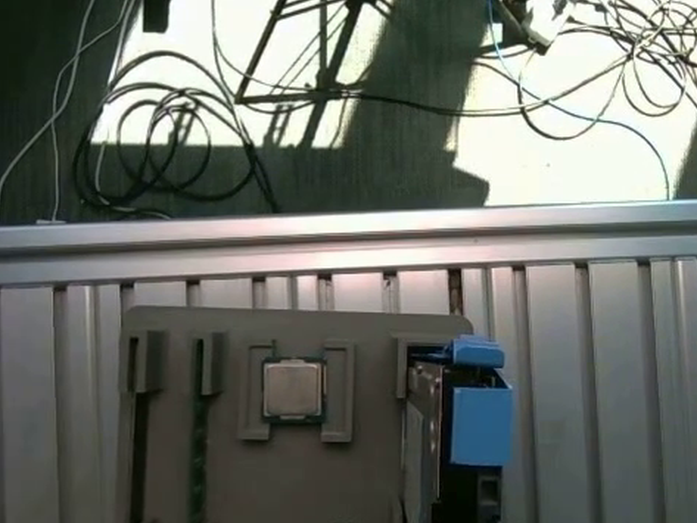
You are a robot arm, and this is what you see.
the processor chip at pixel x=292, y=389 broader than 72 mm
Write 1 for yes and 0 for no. 0
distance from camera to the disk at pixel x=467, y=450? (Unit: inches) About 7.7 in.
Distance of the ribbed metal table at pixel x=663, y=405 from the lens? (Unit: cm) About 36.1 cm.
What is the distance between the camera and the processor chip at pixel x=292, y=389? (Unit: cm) About 33.3 cm.
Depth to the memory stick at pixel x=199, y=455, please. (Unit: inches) About 12.9 in.
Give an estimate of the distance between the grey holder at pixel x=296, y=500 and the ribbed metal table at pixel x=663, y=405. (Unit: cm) About 23.2 cm.
